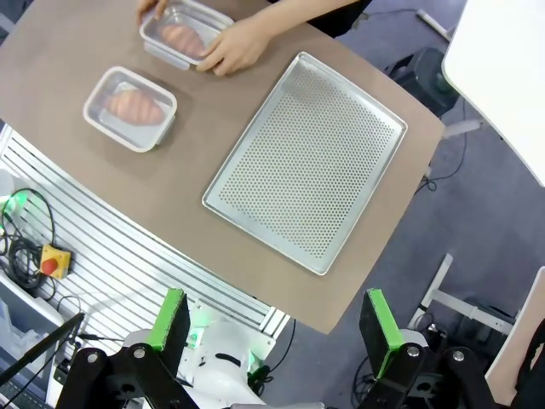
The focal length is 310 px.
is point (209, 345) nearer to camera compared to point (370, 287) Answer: yes
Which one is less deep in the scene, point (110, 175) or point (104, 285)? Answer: point (110, 175)
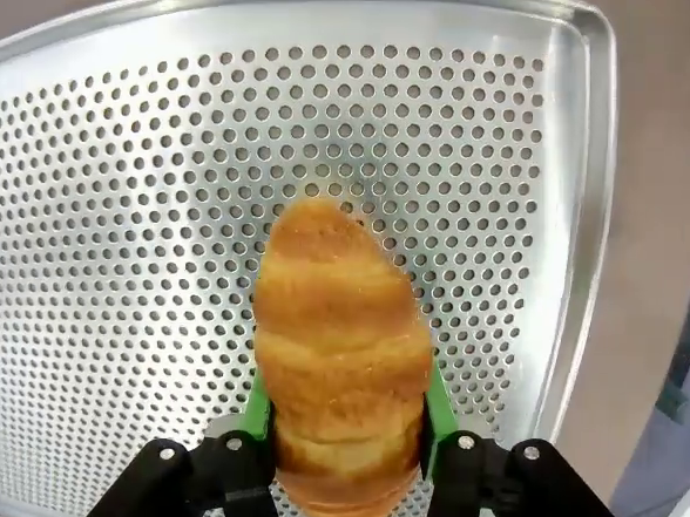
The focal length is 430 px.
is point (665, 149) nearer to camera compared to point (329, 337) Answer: no
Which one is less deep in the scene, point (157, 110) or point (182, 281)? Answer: point (157, 110)
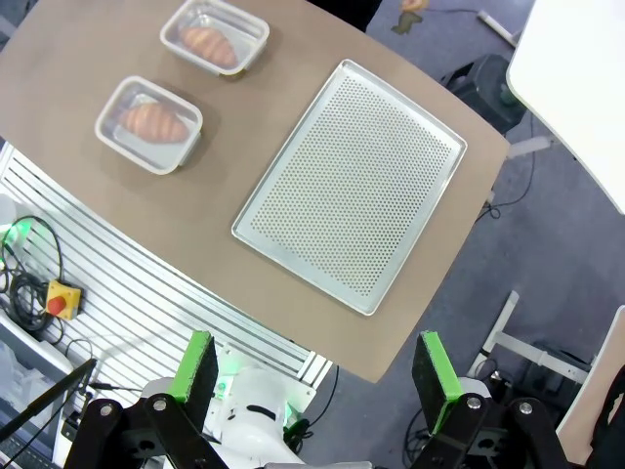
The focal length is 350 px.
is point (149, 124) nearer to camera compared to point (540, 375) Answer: yes
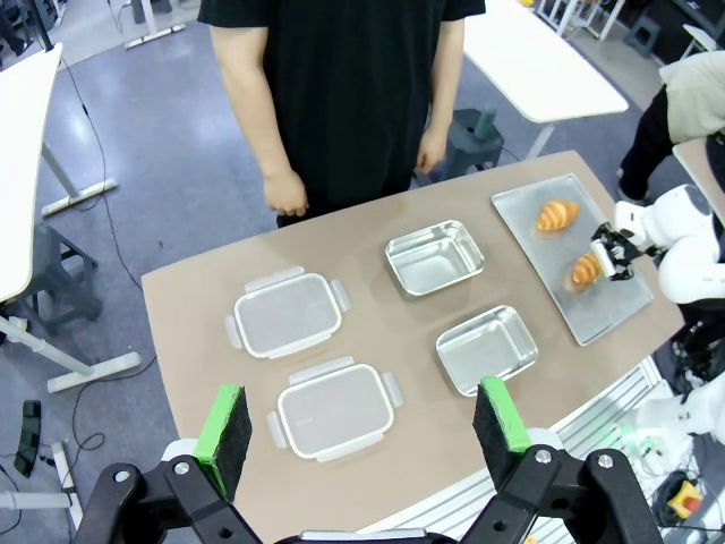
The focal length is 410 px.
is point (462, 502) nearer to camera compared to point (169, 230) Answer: yes
